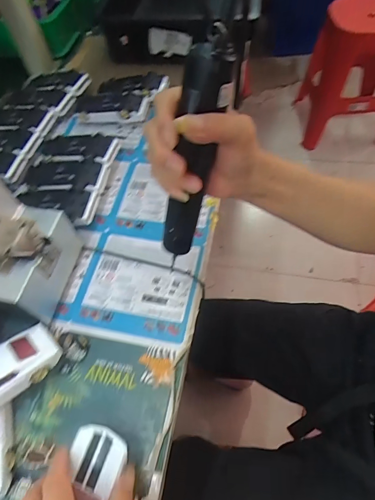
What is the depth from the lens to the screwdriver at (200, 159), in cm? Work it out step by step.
Edge pixels: (219, 20), (174, 258)
Actual size across the line of sight ≈ 21.1 cm
Size in the image = √((219 − 174)² + (258 − 20)²) = 242 px
Focal length ≈ 340 px
Distance = focal length × actual size / size in the image = 340 × 21.1 / 242 = 29.6 cm
